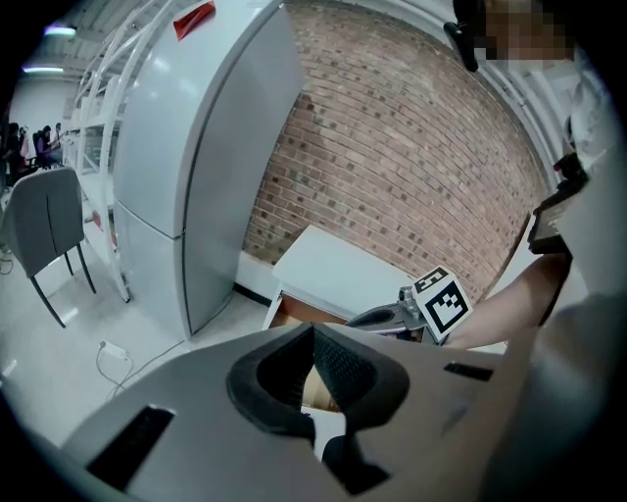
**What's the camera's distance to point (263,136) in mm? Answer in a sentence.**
That's 560 mm.

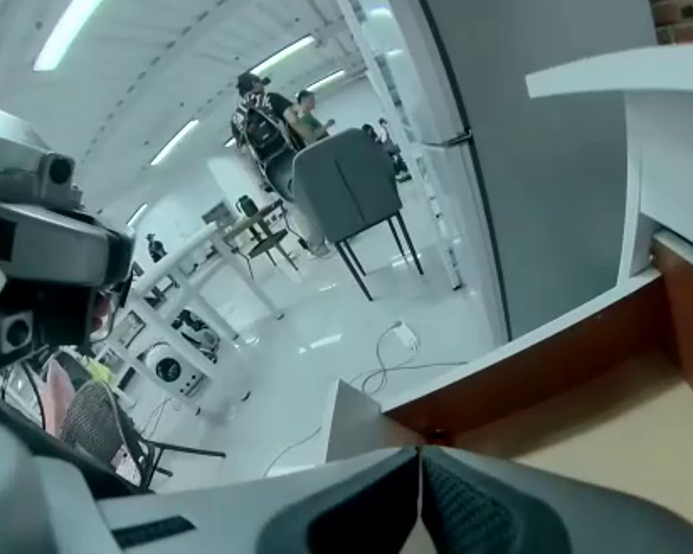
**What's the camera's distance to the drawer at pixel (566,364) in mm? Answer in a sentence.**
That's 187 mm.

